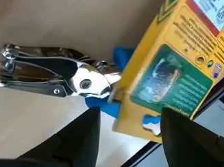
how should the end effector move to reach the yellow-and-green box at (188, 41), relative to itself
Reply in plain English.
Estimate: 0.037 m to the right, 0.031 m up and 0.035 m forward.
